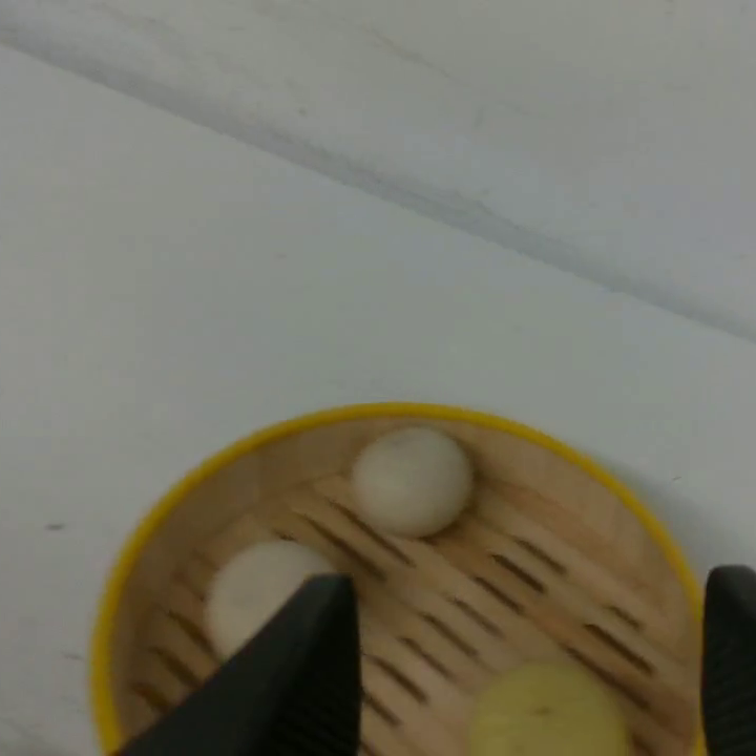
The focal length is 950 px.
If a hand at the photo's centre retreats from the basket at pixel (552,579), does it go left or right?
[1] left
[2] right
[1]
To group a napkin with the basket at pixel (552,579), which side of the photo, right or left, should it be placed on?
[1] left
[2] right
[2]
